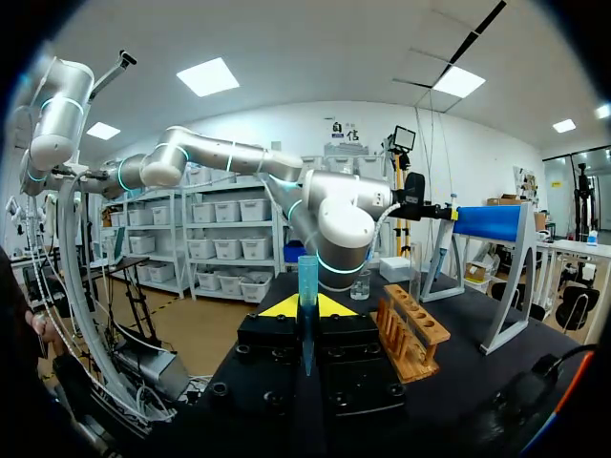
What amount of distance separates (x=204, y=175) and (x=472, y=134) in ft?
13.673

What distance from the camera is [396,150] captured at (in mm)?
1749

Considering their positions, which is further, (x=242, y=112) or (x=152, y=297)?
(x=242, y=112)

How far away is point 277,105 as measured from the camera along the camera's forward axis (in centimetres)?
252.8

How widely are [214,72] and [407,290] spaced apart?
2.504 meters

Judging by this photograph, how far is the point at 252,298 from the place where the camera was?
6.427ft

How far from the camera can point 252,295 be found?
6.394ft

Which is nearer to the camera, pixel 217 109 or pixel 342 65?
pixel 342 65

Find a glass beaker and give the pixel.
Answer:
(361, 283)

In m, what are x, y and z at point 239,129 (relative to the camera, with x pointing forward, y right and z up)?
(2.557, -1.015, 1.345)

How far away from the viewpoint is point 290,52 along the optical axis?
1468 mm

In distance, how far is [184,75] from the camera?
144.6cm

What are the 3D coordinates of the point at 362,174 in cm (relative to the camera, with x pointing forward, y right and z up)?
(199.6, 54.4, 50.3)

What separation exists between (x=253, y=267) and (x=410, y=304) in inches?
91.20

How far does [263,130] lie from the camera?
2.540 metres

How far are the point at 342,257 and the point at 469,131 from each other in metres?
3.768

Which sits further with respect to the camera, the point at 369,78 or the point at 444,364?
the point at 369,78

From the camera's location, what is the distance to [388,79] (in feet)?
6.120
